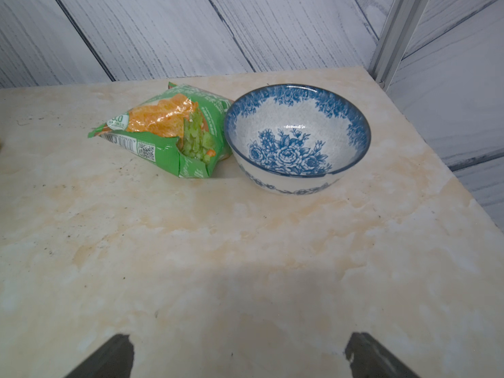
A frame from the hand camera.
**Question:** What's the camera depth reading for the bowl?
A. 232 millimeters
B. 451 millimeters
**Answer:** A

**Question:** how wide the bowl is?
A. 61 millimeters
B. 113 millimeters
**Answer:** B

